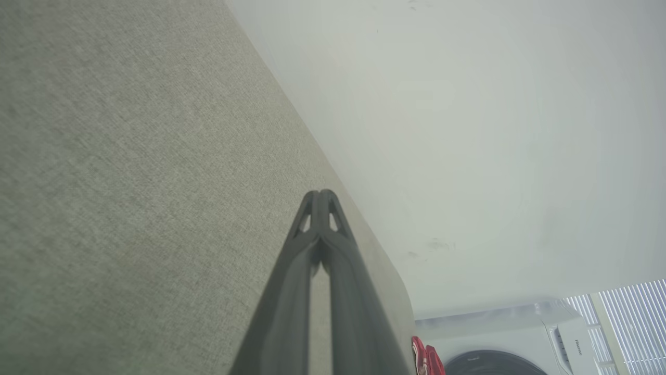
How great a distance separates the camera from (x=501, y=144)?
640 millimetres

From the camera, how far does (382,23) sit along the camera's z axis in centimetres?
51.1

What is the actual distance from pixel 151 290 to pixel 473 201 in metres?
0.810

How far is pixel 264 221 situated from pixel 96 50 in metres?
0.165

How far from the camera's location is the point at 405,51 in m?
0.536

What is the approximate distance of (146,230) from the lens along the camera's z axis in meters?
0.143

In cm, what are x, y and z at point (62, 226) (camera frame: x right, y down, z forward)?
(-12.6, 2.2, 11.1)

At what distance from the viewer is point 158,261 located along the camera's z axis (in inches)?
5.68

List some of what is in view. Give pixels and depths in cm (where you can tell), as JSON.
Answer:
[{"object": "garment", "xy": [423, 360], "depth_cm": 52.9}, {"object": "slatted blind", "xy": [629, 323]}, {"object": "white washing machine", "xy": [520, 338]}]

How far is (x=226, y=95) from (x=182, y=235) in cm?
14.0

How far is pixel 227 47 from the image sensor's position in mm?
268

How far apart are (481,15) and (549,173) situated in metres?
0.474

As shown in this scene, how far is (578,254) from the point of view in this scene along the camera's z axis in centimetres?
83.6

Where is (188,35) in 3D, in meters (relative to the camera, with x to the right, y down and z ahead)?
(-0.128, -0.128, 0.218)

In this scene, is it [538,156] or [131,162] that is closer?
[131,162]

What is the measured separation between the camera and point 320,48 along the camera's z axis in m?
0.549

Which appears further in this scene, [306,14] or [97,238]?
[306,14]
